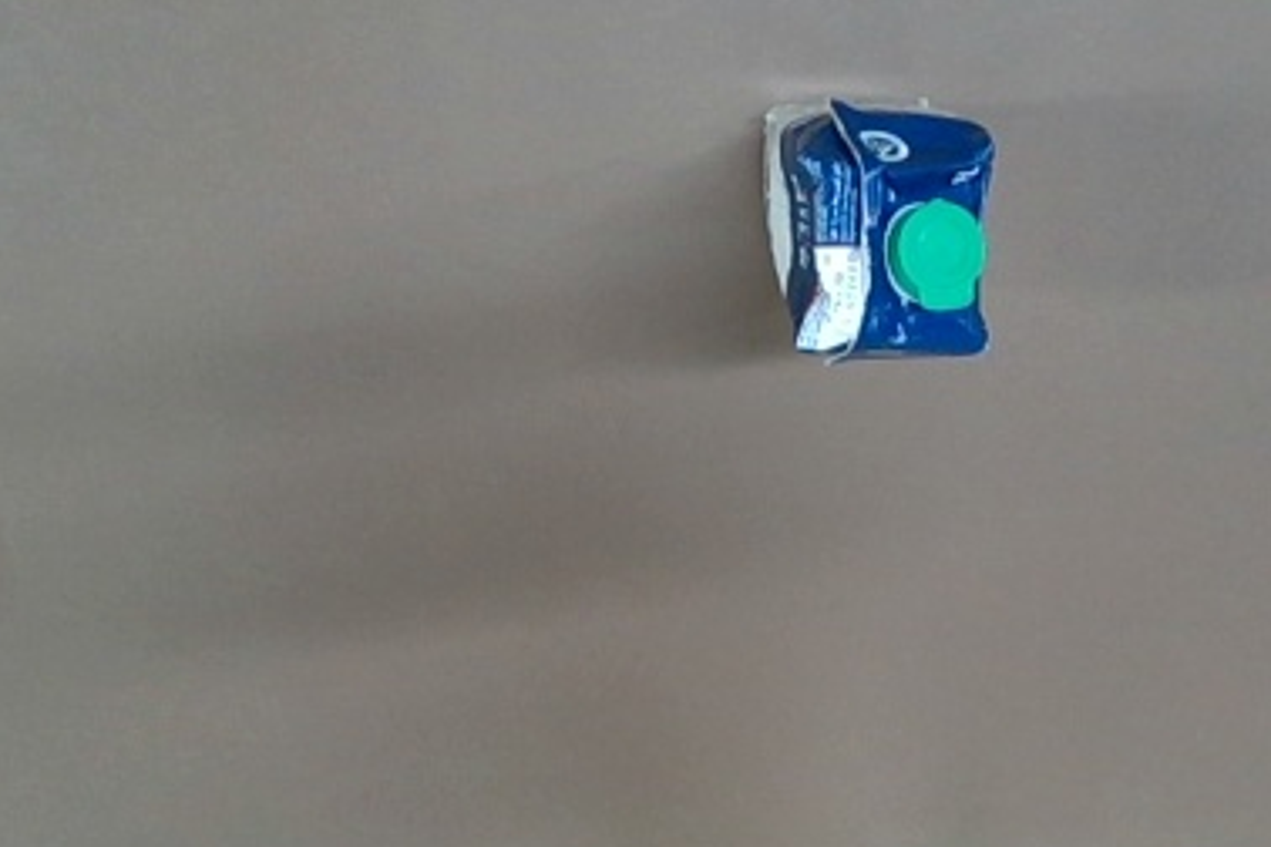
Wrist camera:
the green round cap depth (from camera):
42.0 cm
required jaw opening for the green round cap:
3.1 cm
